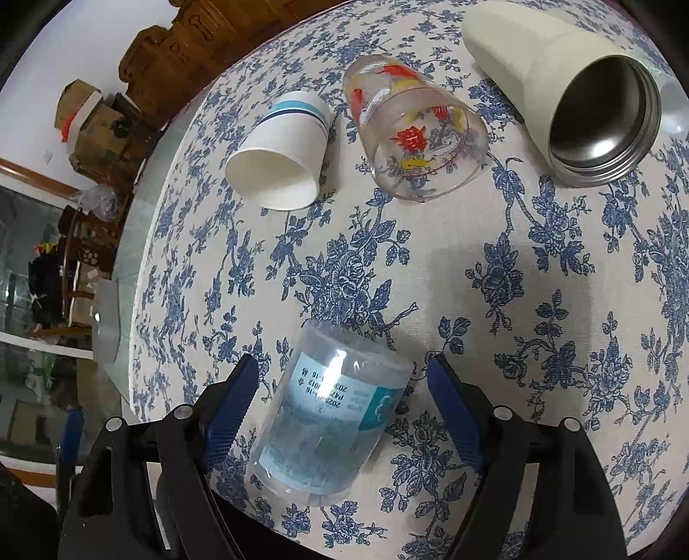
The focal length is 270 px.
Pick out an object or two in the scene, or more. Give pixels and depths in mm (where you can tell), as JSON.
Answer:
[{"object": "printed glass", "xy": [418, 142]}, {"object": "pale blue label", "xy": [332, 409], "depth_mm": 94}, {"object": "cream steel-lined cup", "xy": [569, 99]}, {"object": "white paper cup", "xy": [280, 160], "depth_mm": 154}, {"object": "small white lid", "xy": [672, 108]}, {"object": "blue-flowered tablecloth", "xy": [538, 302], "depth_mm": 107}]

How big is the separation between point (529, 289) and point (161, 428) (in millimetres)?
165

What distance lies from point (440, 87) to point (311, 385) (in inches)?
6.08

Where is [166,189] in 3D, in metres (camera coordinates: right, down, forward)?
(-0.342, -0.195, 0.404)

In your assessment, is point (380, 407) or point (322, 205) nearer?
point (380, 407)

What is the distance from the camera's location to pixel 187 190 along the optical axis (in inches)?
13.29

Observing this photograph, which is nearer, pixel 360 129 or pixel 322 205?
pixel 360 129

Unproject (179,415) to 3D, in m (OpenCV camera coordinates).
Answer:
(-0.053, 0.041, 0.068)

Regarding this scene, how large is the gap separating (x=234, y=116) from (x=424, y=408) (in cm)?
44.3

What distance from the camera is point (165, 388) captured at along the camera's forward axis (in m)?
0.262

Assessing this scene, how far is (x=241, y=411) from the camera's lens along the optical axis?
0.302 ft

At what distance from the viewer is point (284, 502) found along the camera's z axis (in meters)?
0.151

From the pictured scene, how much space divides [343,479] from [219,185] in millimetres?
317

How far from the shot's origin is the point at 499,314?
0.382ft

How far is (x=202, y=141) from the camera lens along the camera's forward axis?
0.369m

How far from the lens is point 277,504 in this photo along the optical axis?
153 mm

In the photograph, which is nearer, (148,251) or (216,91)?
(148,251)

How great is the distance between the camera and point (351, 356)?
96mm
